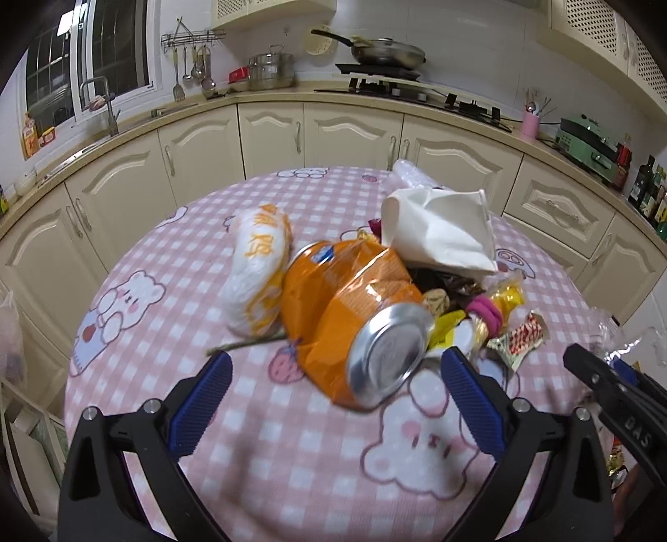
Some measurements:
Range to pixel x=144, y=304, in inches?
About 7.3 inches.
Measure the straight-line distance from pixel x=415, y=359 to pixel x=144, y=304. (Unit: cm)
About 22.8 centimetres.
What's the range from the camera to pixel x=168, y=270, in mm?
About 218 millimetres.
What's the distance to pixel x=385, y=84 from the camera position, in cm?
About 81.8 centimetres.
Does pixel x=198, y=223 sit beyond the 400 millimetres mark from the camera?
No.
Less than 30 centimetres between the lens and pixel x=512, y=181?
No.
